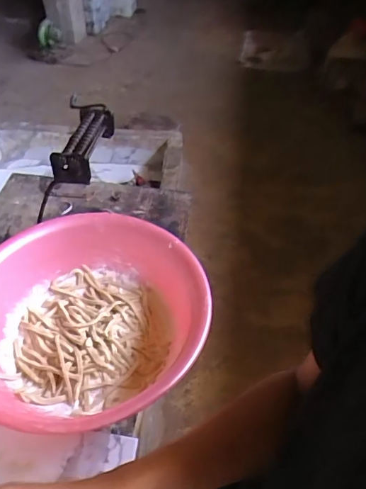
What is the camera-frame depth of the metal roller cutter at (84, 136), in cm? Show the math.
Edge pixels: (96, 103), (68, 183)
True span across the line of sight ≈ 16.1 cm
Span in the image = √((96 − 68)² + (183 − 103)²) = 85 px
Focal length ≈ 440 px
Distance = focal length × true span ÷ span in the image = 440 × 16.1 ÷ 85 = 83.3 cm
